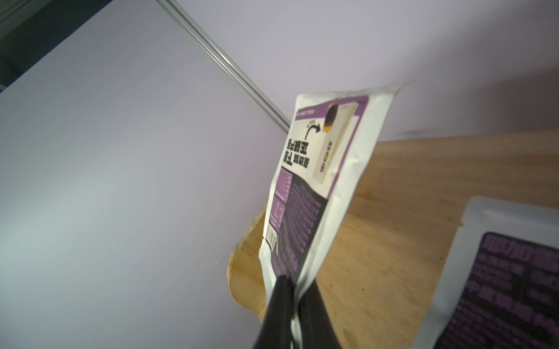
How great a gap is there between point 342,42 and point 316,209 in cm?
32.2

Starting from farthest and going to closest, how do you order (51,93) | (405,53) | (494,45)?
(51,93) > (405,53) > (494,45)

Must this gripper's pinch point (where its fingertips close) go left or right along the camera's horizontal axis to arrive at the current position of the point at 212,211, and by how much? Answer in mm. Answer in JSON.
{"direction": "left", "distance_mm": 211}

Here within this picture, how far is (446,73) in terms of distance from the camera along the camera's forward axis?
256mm

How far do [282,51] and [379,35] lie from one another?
0.210 m

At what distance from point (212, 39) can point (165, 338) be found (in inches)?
30.49

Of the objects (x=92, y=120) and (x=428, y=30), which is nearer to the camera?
(x=428, y=30)

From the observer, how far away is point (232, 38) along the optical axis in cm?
49.0

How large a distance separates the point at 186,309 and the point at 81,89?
579mm

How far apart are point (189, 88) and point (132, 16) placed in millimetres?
182

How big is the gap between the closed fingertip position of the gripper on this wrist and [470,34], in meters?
0.304

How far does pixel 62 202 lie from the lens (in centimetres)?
43.7

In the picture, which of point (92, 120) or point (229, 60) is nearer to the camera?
point (92, 120)

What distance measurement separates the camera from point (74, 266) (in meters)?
0.451

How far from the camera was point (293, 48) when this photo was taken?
39.4 cm

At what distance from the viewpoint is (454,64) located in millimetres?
243

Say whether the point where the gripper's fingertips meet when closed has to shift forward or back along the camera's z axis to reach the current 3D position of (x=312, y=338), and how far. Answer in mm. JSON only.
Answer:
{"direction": "back", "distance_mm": 36}

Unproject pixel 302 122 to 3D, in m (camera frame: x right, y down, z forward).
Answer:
(0.013, -0.032, 0.127)

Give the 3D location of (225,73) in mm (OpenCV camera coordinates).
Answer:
(-171, -278, 578)

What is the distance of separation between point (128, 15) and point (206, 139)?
0.314 m

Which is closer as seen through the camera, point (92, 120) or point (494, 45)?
point (494, 45)

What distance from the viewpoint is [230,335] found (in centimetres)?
61.7

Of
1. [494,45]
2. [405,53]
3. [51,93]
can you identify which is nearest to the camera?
[494,45]

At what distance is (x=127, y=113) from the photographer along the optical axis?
18.89 inches

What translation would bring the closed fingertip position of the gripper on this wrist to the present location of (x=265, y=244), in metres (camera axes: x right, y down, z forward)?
(-0.013, -0.005, 0.043)

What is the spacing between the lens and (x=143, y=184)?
0.502 meters

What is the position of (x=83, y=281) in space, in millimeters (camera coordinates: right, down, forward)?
(-470, 232, 459)
